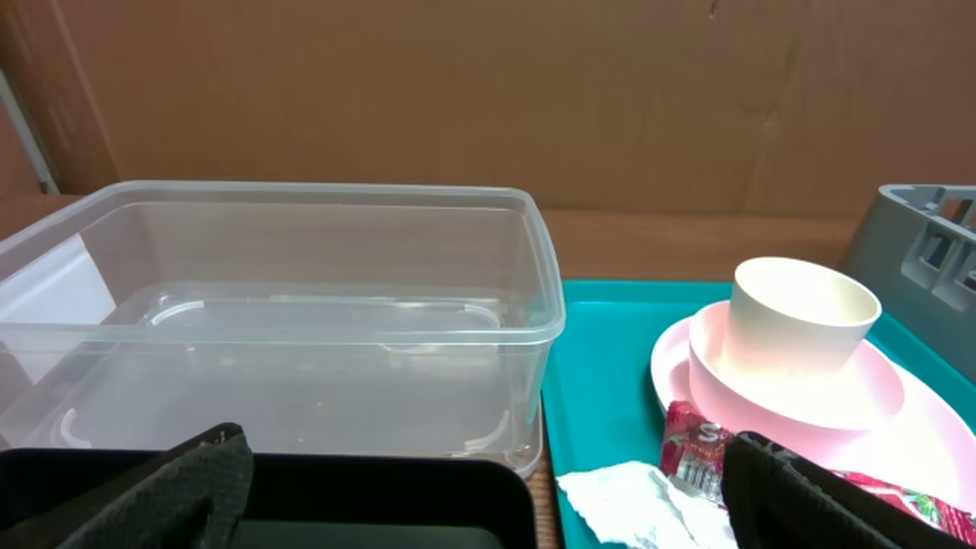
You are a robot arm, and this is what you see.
Vertical direction from the gripper axis to the white napkin near x=638, y=513 in wrist view: Down.
distance from camera to the white napkin near x=638, y=513: 248 mm.
the white napkin near x=638, y=513 sideways correction: Right by 76 mm.
depth reading for the pink bowl near x=859, y=403: 282 mm.
fingers to the red snack wrapper near x=696, y=436 forward along the approach axis: 116 mm.
the red snack wrapper near x=696, y=436 left or right of hand: Right.
